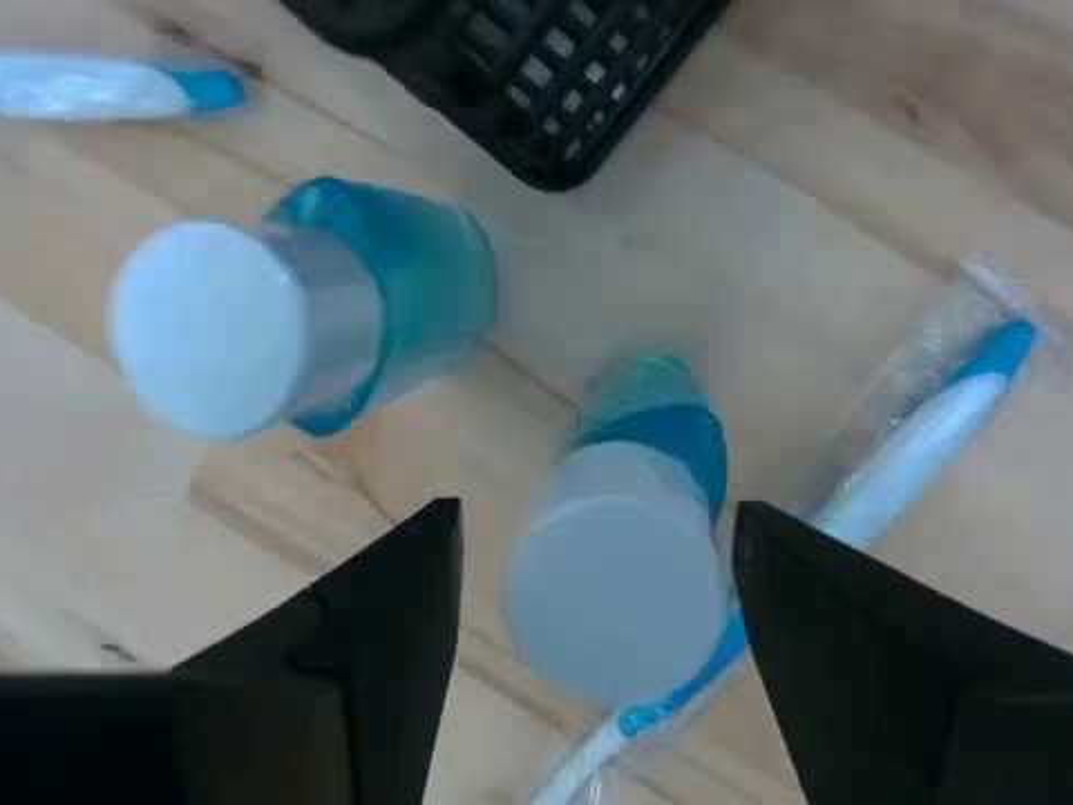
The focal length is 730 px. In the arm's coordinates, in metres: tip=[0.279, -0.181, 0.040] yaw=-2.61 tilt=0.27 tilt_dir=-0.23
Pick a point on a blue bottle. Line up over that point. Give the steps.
Blue bottle: at (285, 323)
Going straight down, the gripper lands at: (600, 527)
Offset right in the picture ≈ -0.027 m
Offset up in the picture ≈ 0.032 m
Picture right, in the arm's axes = (cos(yaw), sin(yaw)) = (cos(-2.61), sin(-2.61)) = (-0.862, -0.507)
Picture up, in the arm's axes = (-sin(yaw), cos(yaw)) = (0.507, -0.862)
Move = offset right · picture right + offset up · picture up = -0.027 · (-0.862, -0.507) + 0.032 · (0.507, -0.862) = (0.039, -0.014) m
Target = tip + move = (0.279, -0.181) + (0.039, -0.014) = (0.318, -0.195) m
Length of the move = √(0.039² + (-0.014)²) = 0.041 m
Lined up to begin with (within 0.02 m)? 0.041 ≥ 0.02, so no
